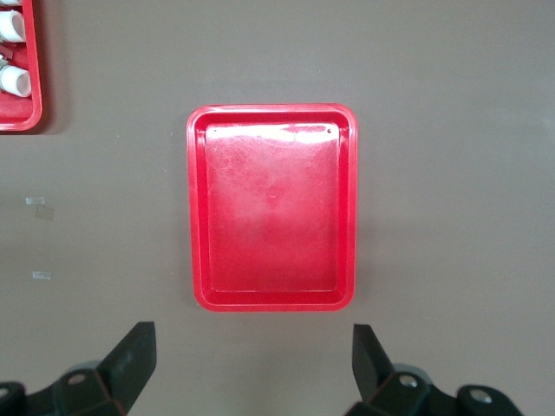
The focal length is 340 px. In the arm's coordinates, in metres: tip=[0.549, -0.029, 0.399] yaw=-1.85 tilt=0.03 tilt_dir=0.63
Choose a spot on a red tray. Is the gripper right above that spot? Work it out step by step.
Red tray: pixel (198, 217)
Going straight down, the gripper lands at: (275, 221)
Offset right in the image ≈ -0.123 m
Offset up in the image ≈ 0.012 m
Image right, in the arm's axes = (cos(yaw), sin(yaw)) = (cos(-1.85), sin(-1.85)) = (-0.276, -0.961)
Image up, in the arm's axes = (-sin(yaw), cos(yaw)) = (0.961, -0.276)
Move = offset right × image right + offset up × image up = -0.123 × (-0.276, -0.961) + 0.012 × (0.961, -0.276) = (0.045, 0.115) m
New position = tip + move = (0.549, -0.029) + (0.045, 0.115) = (0.594, 0.086) m
Distance to move = √(0.045² + 0.115²) = 0.123 m
Lined up (within 0.02 m)? 0.123 ≥ 0.02, so no
